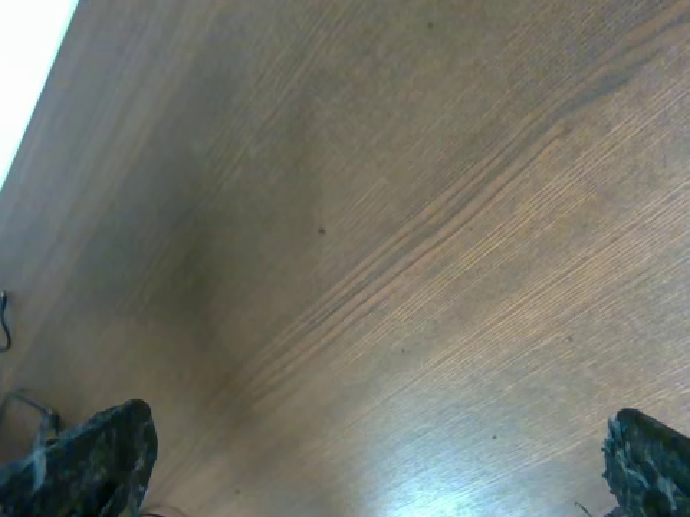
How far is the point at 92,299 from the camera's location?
57.5 cm

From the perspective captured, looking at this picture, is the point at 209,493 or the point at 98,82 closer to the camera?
the point at 98,82

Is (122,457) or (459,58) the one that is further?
(459,58)

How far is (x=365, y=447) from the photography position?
1.388ft

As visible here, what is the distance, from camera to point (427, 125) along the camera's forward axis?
1.106ft

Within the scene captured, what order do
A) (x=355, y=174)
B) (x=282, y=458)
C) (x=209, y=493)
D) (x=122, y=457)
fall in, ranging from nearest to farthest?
(x=122, y=457) → (x=355, y=174) → (x=282, y=458) → (x=209, y=493)

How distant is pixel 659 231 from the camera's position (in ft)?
0.91

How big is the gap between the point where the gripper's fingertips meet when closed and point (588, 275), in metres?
0.26

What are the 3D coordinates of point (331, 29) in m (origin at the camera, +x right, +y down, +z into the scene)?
(-0.010, -0.176, 0.360)

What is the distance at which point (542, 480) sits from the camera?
348mm

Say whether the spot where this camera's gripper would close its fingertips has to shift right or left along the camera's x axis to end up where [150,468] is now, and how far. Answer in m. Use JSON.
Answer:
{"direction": "left", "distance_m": 0.048}

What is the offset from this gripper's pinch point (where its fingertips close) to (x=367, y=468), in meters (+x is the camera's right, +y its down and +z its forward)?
(0.013, 0.159, 0.334)

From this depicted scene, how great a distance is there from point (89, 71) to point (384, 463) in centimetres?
48.5

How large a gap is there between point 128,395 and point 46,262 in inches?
7.65

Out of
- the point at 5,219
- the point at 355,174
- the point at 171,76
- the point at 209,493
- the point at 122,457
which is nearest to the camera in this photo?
the point at 122,457

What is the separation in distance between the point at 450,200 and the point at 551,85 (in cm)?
10.2

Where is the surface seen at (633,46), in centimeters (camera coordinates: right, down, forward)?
(17.4, -12.9, 26.6)

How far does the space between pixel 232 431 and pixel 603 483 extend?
0.36 meters

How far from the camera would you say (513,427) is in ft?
1.15

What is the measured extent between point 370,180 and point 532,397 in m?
0.21

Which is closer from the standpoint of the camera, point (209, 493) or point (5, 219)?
point (209, 493)

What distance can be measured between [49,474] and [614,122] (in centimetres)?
31.9

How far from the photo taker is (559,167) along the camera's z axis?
0.30 metres

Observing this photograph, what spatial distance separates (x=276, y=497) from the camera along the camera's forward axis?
1.617 feet

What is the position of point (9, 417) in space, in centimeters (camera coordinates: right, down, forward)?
(-49.4, 23.5, 73.1)

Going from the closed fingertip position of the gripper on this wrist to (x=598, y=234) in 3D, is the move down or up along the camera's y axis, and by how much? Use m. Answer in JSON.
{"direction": "up", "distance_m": 0.050}

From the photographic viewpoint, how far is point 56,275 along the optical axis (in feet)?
1.97
